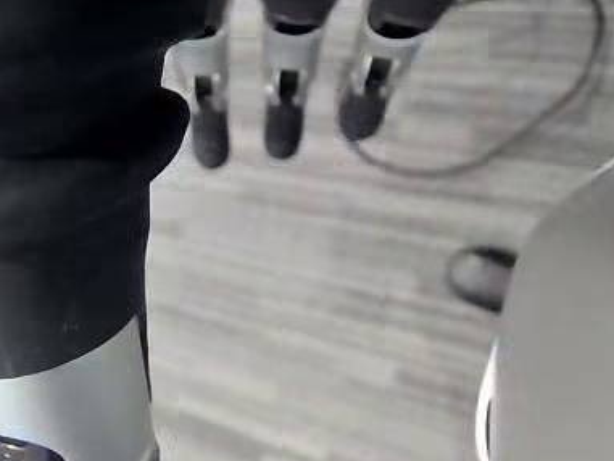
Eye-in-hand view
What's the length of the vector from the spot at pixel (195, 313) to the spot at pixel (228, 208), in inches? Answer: 6.0 inches
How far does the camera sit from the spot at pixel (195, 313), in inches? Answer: Approximately 26.5 inches.
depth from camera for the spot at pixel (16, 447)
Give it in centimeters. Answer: The camera is 6.7 centimeters from the spot at pixel (16, 447).
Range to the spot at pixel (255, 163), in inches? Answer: Somewhere near 26.3 inches.
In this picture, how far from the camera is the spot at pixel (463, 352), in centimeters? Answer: 57.2 centimeters.
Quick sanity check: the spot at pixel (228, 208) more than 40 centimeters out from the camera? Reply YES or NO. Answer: YES.
